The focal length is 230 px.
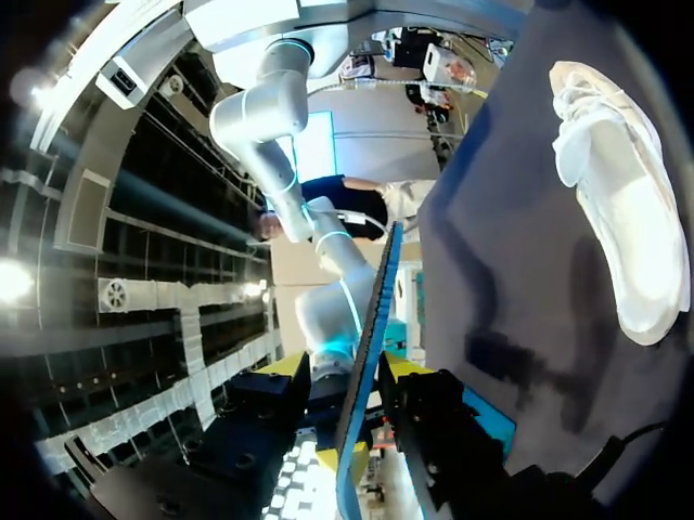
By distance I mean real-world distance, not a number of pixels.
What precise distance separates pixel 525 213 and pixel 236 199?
7.179 m

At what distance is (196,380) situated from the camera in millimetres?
4195

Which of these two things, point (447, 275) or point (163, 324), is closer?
point (447, 275)

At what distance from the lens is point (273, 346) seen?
7.534 m

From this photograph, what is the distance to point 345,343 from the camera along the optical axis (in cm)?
38.4

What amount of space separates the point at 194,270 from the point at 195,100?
4.206m

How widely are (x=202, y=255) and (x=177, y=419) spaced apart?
4230mm

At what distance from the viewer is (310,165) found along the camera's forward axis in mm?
1675

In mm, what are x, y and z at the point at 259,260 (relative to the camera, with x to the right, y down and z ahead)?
(-2930, -171, 7528)

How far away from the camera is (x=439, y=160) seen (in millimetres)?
2213

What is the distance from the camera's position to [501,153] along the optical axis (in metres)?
0.324

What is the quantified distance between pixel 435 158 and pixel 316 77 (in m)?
2.153

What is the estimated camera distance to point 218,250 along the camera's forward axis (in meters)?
5.683

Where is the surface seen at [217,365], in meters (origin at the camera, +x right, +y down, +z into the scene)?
(-3.362, 2.645, 4.965)

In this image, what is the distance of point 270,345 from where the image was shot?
733.7cm

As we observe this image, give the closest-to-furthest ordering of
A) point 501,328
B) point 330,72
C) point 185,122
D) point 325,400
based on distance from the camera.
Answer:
point 325,400 → point 501,328 → point 330,72 → point 185,122

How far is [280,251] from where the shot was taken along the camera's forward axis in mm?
2204

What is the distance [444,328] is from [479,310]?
26.3 cm

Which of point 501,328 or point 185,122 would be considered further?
point 185,122

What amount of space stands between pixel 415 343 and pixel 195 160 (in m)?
6.056

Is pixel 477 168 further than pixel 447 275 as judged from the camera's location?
No

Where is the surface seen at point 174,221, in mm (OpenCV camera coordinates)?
(-3970, -1023, 4183)

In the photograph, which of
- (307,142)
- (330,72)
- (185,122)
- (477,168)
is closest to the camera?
(477,168)
